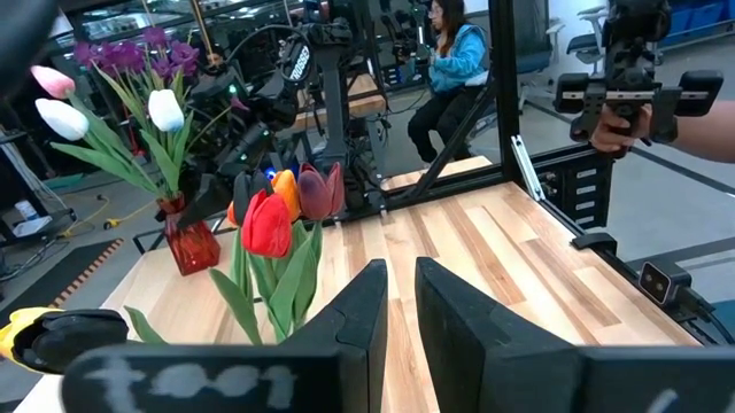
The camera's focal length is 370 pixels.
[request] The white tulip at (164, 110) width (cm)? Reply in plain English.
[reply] The width of the white tulip at (164, 110) is 3.2 cm.
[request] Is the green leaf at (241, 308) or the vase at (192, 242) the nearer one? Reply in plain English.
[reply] Of the green leaf at (241, 308) and the vase at (192, 242), the one in front from the camera's view is the green leaf.
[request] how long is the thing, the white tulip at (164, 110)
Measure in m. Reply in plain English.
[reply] The true length of the white tulip at (164, 110), not its pixel size, is 0.047 m.
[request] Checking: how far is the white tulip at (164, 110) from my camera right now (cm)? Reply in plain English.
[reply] The white tulip at (164, 110) sits 40.7 cm from the camera.
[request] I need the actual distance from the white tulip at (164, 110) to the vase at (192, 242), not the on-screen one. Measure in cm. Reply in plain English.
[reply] The real-world distance between the white tulip at (164, 110) and the vase at (192, 242) is approximately 18.5 cm.
